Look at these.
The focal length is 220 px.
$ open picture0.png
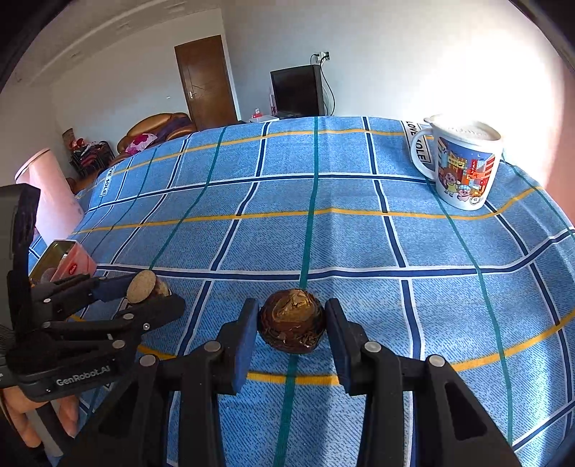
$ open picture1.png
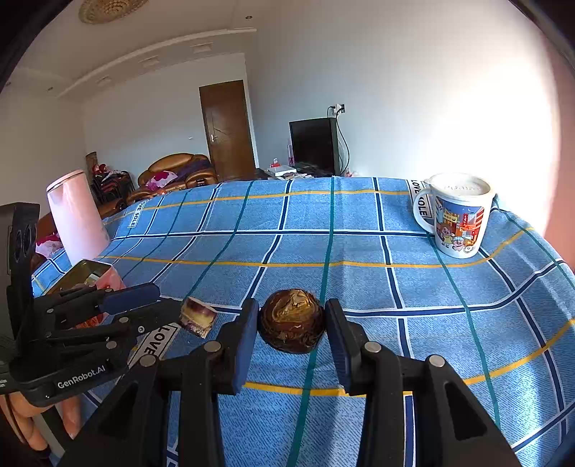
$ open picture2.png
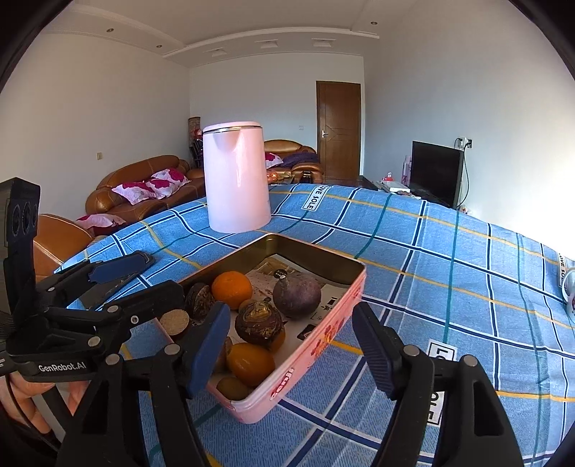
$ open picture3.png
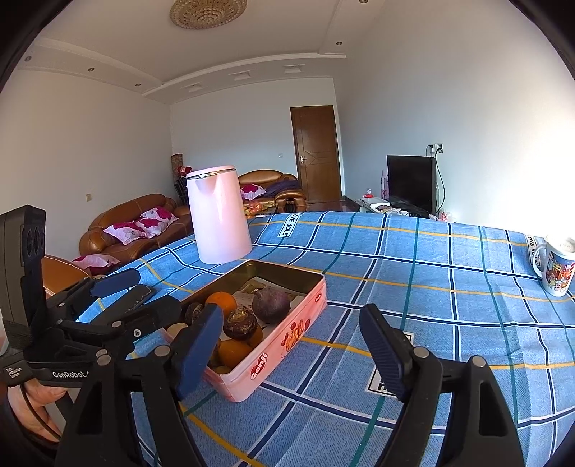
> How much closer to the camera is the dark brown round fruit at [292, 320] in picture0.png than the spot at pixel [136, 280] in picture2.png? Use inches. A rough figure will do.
7
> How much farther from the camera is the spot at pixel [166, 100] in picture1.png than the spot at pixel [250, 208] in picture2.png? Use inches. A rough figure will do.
99
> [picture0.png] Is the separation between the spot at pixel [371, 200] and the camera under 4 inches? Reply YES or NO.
NO
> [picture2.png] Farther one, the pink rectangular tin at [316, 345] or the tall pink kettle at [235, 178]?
tall pink kettle
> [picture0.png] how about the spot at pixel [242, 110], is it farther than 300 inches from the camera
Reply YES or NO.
NO
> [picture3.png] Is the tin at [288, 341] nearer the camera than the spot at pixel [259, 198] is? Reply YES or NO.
YES
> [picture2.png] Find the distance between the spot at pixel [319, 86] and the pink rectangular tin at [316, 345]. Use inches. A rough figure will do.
179
